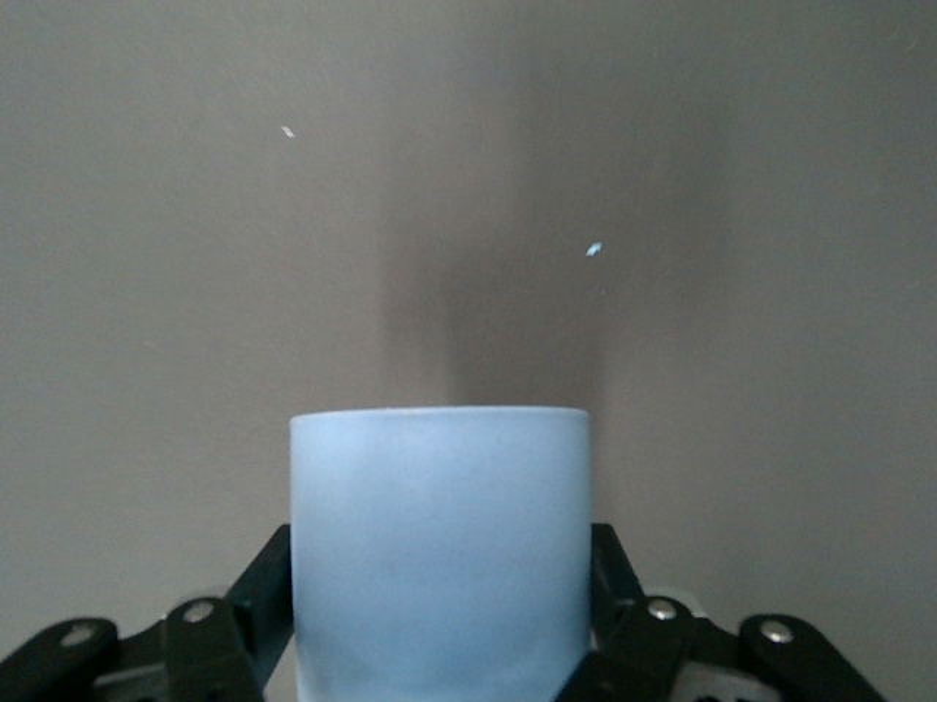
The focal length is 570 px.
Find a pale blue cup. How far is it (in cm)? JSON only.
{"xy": [444, 518], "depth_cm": 10.7}
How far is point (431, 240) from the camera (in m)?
0.26
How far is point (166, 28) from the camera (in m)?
0.25
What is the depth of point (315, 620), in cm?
11.6
